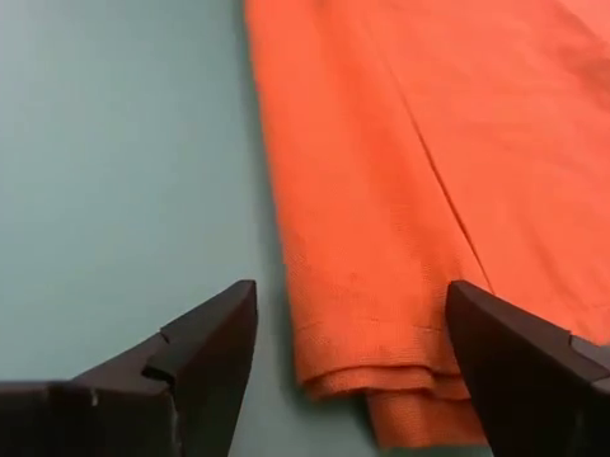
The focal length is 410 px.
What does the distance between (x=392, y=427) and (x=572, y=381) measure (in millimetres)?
54

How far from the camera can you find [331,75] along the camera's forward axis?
155mm

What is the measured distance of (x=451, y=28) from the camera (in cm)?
18.9

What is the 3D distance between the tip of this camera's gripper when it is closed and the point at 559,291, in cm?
7.4

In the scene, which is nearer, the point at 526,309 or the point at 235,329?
the point at 235,329

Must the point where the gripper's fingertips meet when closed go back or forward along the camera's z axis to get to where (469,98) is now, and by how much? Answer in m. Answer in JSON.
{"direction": "forward", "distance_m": 0.061}

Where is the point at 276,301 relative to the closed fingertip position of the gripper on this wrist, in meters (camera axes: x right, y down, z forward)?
(-0.020, 0.001, 0.006)

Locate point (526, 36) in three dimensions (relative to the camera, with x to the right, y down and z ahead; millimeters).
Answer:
(106, -92, 193)

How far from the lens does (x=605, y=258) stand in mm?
140

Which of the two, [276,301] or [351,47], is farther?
[351,47]

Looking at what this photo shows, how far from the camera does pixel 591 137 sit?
16.7cm

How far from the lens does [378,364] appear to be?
0.340 ft

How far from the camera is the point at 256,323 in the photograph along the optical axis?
0.103 m

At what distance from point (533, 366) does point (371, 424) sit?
52mm

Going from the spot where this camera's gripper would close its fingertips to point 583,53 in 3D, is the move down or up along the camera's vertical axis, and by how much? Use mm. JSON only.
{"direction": "up", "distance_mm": 101}

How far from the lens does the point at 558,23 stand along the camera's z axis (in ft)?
0.639

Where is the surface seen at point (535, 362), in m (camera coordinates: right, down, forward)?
(0.039, 0.023, 0.069)

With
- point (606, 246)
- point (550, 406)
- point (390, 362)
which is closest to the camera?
point (550, 406)

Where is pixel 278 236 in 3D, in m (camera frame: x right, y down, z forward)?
(-0.008, 0.002, 0.123)

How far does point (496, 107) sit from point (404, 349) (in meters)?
0.117

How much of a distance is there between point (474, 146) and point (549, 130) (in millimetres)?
37

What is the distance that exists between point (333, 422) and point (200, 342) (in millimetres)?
54

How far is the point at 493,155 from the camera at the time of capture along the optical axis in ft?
0.512

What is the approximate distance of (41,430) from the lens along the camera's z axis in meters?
0.034

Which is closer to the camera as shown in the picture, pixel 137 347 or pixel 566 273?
pixel 137 347

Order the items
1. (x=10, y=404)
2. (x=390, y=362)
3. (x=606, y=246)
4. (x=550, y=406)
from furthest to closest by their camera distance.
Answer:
(x=606, y=246) → (x=390, y=362) → (x=550, y=406) → (x=10, y=404)

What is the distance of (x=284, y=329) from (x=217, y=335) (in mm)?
41
